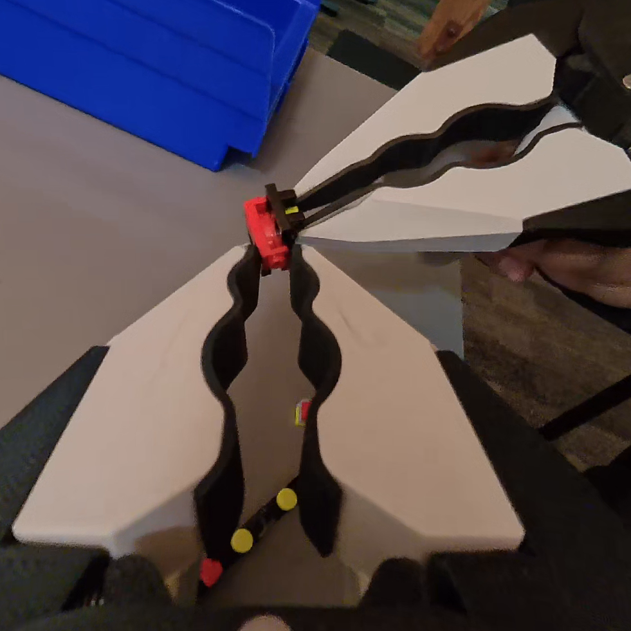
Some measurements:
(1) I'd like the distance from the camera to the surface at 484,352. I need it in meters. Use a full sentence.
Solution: From the lens, the surface at 484,352 is about 1.471 meters away.
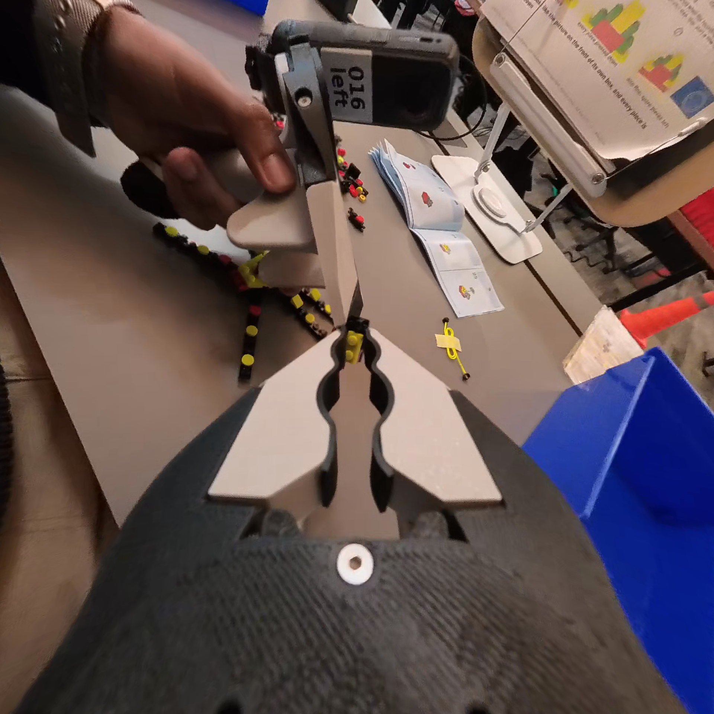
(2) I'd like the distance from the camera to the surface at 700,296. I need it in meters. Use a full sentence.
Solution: From the lens, the surface at 700,296 is about 2.268 meters away.
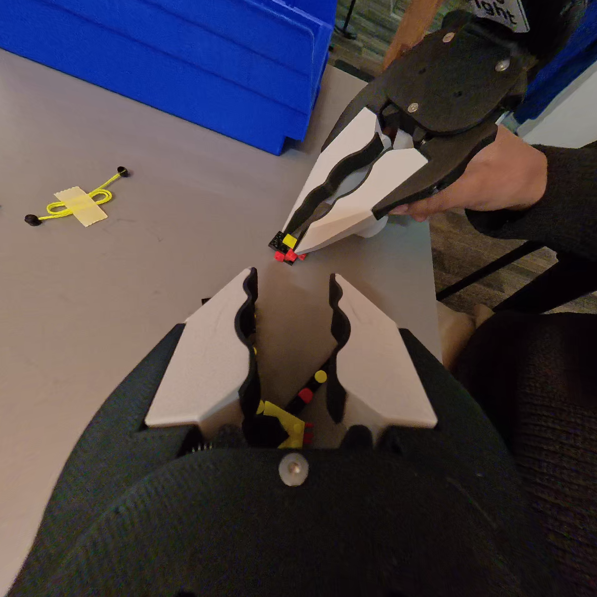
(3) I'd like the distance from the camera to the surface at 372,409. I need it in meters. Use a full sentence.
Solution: From the lens, the surface at 372,409 is about 0.065 meters away.
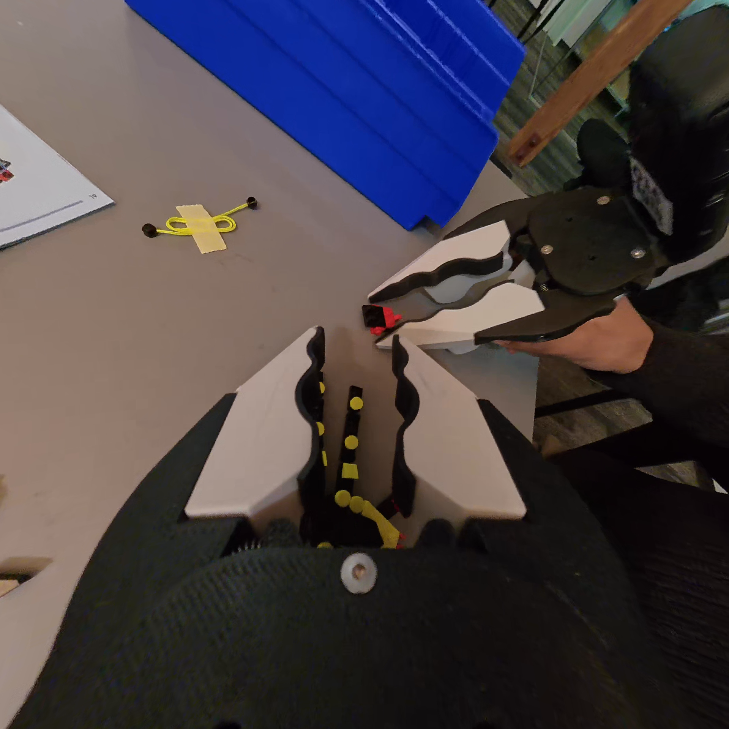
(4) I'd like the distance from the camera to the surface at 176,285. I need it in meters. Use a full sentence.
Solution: From the lens, the surface at 176,285 is about 0.171 meters away.
